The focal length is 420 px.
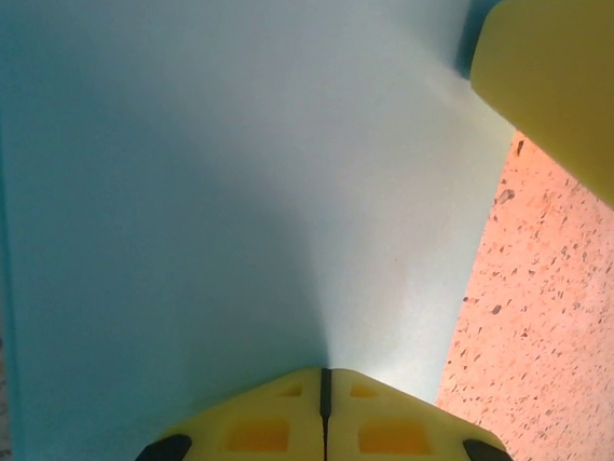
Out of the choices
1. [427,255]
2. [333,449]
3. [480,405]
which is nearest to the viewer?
[333,449]

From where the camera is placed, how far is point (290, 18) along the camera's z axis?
0.202 feet

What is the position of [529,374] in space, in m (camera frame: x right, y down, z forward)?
(0.080, 0.052, 0.148)

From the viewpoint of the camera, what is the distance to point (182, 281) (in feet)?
0.226

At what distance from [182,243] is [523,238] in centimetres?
9.2

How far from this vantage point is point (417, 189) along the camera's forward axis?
0.087 metres

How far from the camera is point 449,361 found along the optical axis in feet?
0.384

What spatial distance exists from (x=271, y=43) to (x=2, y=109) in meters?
0.035

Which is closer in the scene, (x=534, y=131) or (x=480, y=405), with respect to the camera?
(x=534, y=131)

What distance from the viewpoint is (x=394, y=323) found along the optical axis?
99 millimetres

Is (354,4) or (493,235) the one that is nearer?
(354,4)

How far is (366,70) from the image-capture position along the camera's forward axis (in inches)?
2.79

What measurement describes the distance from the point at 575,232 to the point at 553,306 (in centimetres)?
2.7

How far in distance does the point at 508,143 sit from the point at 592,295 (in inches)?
3.63

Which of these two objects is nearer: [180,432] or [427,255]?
[180,432]

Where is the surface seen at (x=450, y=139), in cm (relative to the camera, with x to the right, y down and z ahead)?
(3.0, -1.9, 8.6)

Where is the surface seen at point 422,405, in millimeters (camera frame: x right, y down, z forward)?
(20, 30, 71)

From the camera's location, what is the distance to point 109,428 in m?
0.072

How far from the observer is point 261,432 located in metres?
0.069

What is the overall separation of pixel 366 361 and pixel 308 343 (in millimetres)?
19

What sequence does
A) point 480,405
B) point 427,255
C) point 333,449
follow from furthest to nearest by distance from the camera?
point 480,405
point 427,255
point 333,449

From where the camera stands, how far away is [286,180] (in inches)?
2.81

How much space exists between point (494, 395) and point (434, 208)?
86mm
